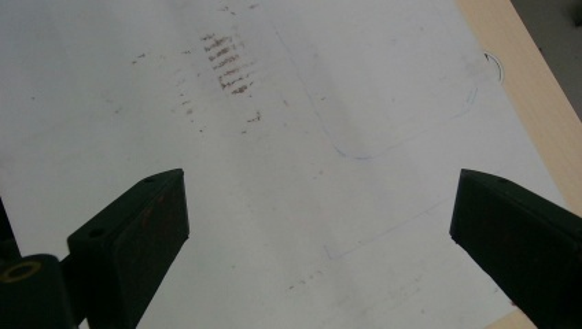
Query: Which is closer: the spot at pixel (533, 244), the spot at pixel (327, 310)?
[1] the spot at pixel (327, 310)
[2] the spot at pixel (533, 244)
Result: 2
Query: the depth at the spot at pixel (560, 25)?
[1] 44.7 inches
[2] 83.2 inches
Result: 1
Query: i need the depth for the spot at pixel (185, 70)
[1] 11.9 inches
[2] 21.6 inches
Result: 1
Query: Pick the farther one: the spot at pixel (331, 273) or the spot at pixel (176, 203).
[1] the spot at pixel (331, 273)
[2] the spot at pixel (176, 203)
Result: 1
